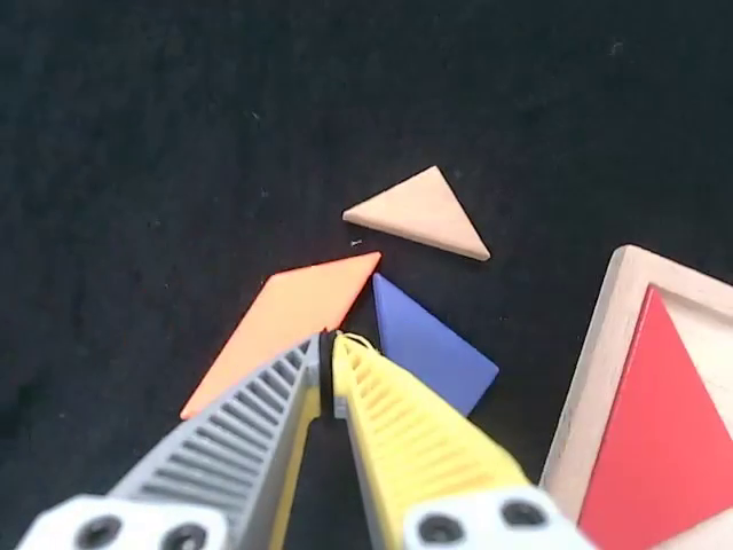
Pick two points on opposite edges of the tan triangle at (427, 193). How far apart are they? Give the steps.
Physical size ≈ 2.5 cm
Edge pixels: (414, 240), (436, 167)
Size in pixels = sqrt((436 - 414)^2 + (240 - 167)^2) = 76 px
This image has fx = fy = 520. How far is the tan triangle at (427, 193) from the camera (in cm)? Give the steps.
Distance = focal length * physical size / size in pixels = 520 * 2.5 / 76 = 17.1 cm
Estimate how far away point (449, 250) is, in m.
0.167
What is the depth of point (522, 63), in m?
0.186
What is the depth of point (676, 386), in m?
0.159
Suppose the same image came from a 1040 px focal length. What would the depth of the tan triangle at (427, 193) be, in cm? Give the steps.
Distance = focal length * physical size / size in pixels = 1040 * 2.5 / 76 = 34.2 cm
